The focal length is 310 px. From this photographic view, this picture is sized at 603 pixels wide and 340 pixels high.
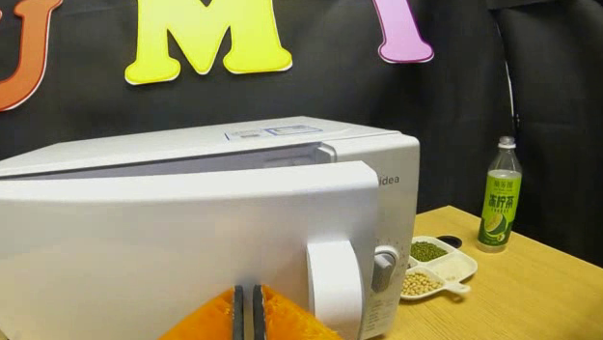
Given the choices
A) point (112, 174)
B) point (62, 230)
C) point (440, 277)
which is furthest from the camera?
point (440, 277)

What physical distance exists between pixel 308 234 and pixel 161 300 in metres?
0.084

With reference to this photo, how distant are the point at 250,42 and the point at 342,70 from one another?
0.669ft

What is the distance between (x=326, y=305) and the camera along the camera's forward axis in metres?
0.122

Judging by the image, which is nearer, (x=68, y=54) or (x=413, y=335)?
(x=413, y=335)

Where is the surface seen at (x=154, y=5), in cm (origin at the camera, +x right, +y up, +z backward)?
(-27.8, 37.0, -47.6)

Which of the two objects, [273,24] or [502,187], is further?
[273,24]

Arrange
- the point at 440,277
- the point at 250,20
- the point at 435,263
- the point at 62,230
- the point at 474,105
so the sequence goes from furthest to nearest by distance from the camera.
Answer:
the point at 474,105
the point at 250,20
the point at 435,263
the point at 440,277
the point at 62,230

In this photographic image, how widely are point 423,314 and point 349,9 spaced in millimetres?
671

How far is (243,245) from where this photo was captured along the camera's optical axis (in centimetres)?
13.4

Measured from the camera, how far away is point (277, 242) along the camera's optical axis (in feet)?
0.452

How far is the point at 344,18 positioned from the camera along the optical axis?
607 millimetres

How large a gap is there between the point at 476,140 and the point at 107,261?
2.756 ft

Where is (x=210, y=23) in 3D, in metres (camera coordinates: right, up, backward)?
(-0.171, 0.329, -0.527)

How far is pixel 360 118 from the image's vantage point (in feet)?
2.123

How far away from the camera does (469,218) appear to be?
1.813 feet

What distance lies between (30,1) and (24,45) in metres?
0.122

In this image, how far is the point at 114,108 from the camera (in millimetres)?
482

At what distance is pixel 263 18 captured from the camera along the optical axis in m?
0.563

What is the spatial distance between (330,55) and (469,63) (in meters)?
0.394

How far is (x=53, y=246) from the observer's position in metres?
0.113

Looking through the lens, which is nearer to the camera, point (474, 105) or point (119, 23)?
point (119, 23)

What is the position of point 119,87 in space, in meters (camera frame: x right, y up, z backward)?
(-0.334, 0.174, -0.479)
